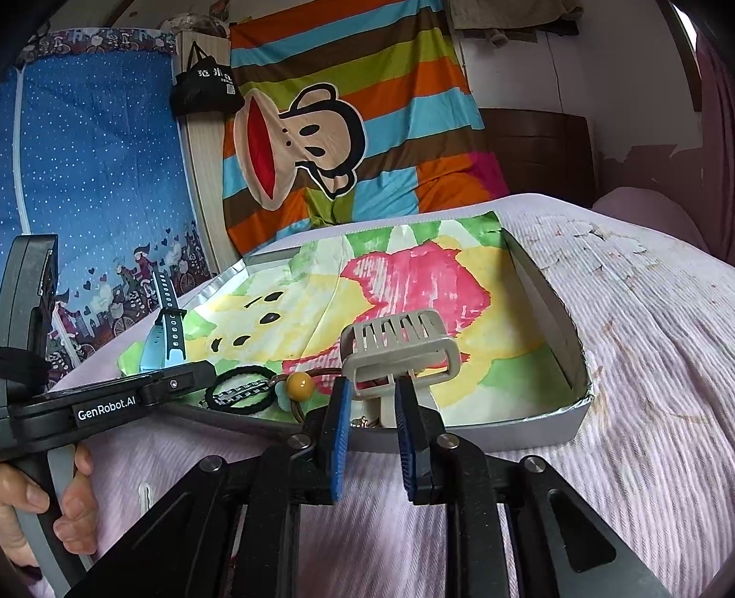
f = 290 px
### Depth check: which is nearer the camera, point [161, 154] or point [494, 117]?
point [161, 154]

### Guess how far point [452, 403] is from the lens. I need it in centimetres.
15

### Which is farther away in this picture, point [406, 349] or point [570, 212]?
point [570, 212]

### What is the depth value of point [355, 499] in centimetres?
11

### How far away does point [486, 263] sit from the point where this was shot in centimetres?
27

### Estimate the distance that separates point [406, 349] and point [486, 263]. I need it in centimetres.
18

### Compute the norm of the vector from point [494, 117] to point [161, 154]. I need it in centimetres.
154

